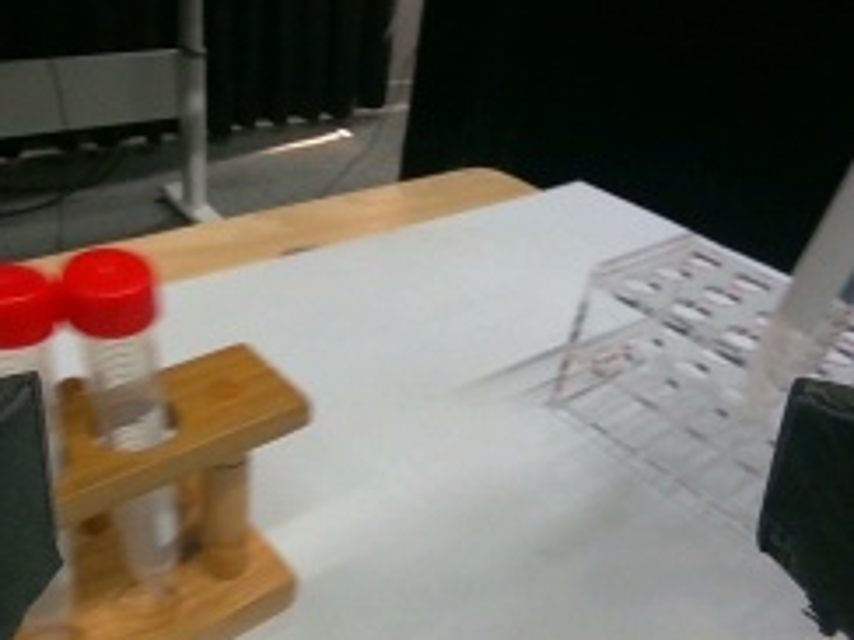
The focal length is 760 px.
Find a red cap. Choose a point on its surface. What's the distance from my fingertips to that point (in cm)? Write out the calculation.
Where the fingertips would meet: at (400, 429), depth ~ 11.4 cm
Red cap: at (106, 274), depth ~ 16.1 cm
Forward = object depth - fingertip depth = 16.1 - 11.4 = 4.7 cm
Right of the fingertips ~ -5.8 cm
Down from the fingertips ~ -3.0 cm
Distance = sqrt(forward**2 + right**2 + down**2) = sqrt(4.7**2 + (-5.8)**2 + (-3.0)**2) = 8.0 cm
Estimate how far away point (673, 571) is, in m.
0.284
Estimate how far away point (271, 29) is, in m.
2.240
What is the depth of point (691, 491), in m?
0.318
